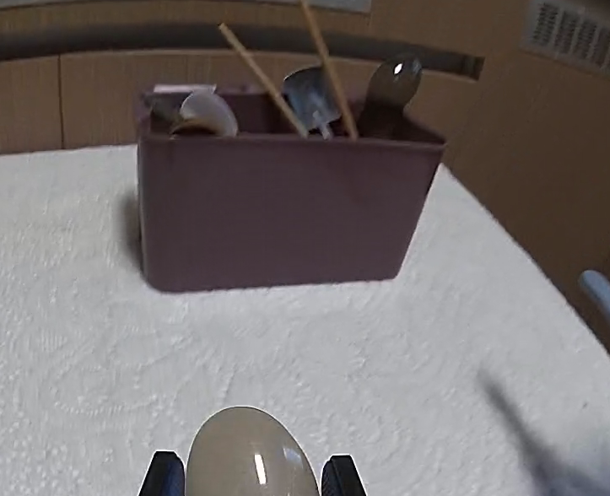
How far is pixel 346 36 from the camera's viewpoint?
49.4 centimetres

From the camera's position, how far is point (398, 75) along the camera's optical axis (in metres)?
0.36

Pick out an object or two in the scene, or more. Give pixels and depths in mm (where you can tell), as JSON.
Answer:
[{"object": "white lace cloth", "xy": [13, 351]}, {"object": "maroon utensil holder", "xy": [283, 216], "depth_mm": 303}]

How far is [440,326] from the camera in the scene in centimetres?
33.4

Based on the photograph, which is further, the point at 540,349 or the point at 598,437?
the point at 540,349

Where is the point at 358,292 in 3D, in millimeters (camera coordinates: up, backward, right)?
(-29, -348, 36)

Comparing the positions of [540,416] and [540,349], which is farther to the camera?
[540,349]

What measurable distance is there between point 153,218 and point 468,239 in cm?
27.4

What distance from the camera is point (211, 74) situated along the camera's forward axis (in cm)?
47.0

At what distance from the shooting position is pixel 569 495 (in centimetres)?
23.7

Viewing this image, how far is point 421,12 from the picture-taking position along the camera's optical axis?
49.1cm

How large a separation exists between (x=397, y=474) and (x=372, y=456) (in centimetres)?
1.6

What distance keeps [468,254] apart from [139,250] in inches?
10.20

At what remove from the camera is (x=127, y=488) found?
200mm

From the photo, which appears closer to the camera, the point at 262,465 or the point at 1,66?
the point at 262,465

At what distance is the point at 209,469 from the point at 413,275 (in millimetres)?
285

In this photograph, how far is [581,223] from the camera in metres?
0.76

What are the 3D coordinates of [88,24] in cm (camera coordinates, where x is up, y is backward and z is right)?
(20.6, -40.2, -18.3)
